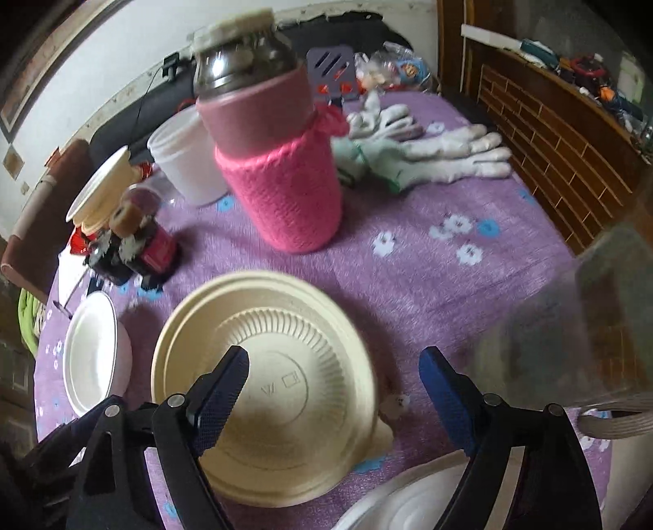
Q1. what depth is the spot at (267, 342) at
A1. 0.174m.

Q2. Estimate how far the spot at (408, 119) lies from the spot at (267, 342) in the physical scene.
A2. 0.305m.

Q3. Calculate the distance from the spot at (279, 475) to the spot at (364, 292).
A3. 0.139m.

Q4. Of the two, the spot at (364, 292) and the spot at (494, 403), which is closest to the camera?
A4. The spot at (494, 403).

